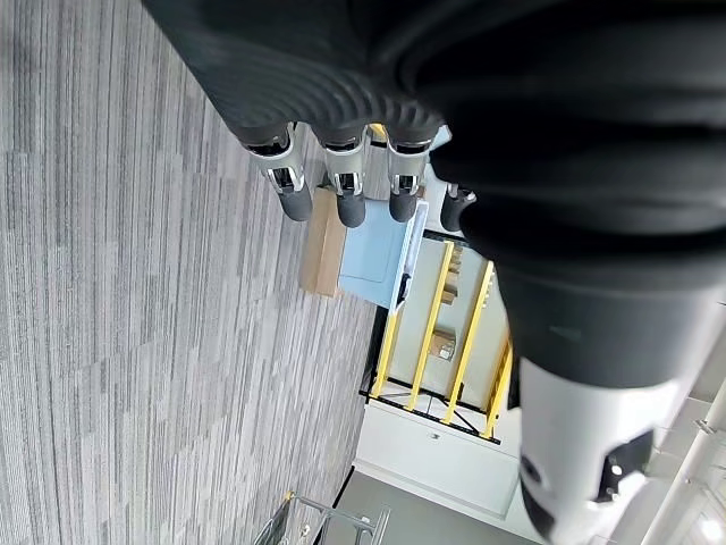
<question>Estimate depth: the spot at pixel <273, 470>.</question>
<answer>I'd say 167.3 cm.</answer>
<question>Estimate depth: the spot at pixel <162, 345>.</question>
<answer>I'd say 82.5 cm.</answer>
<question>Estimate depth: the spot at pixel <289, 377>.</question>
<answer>I'd say 156.9 cm.</answer>
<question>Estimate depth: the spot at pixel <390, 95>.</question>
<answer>I'd say 7.3 cm.</answer>
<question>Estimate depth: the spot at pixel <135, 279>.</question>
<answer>I'd say 71.1 cm.</answer>
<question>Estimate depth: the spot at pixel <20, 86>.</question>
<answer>I'd say 46.2 cm.</answer>
